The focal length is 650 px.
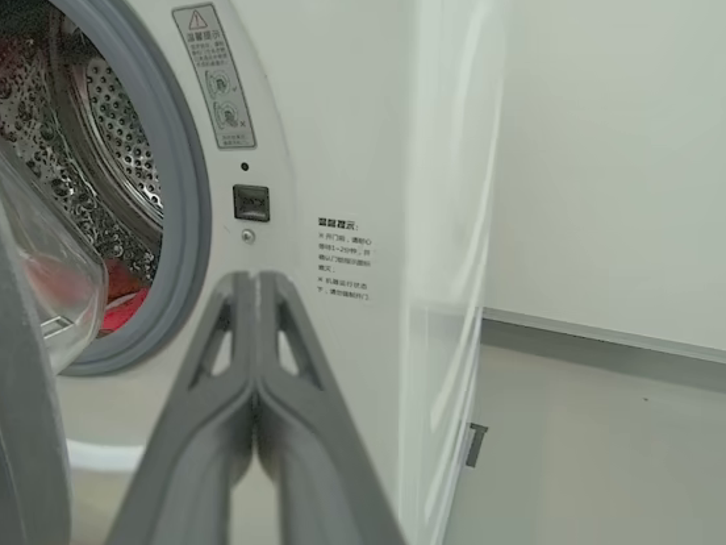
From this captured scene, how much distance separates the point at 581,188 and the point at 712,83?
18.4 cm

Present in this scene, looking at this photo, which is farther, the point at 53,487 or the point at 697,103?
the point at 697,103

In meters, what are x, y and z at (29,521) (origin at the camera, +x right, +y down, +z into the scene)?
(-0.114, 0.086, 0.203)

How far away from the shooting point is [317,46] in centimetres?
31.0

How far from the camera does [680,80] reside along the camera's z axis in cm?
84.6

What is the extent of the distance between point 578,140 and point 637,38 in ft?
0.439

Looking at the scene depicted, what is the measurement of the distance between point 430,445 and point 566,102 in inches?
21.53

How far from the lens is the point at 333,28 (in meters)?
0.304

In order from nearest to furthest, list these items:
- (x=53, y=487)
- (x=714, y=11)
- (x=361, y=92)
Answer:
(x=53, y=487) → (x=361, y=92) → (x=714, y=11)

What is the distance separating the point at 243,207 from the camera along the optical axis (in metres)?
0.379

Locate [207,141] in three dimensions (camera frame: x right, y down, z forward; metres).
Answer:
(-0.090, -0.077, 0.367)

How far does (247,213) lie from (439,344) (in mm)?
175

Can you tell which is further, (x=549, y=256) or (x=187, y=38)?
(x=549, y=256)

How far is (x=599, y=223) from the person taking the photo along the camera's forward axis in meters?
0.954

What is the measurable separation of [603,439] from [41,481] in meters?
0.877

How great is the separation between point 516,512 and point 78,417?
545 millimetres

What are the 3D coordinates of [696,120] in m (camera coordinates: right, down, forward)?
(0.392, -0.182, 0.863)

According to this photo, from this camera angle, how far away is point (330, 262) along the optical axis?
35.7 cm

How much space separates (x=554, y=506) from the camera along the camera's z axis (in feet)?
2.733

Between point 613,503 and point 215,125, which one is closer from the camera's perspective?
point 215,125

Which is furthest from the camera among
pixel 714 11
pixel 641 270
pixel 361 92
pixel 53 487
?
pixel 641 270

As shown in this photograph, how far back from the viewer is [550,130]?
0.911m

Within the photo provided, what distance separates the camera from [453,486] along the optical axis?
0.814 meters
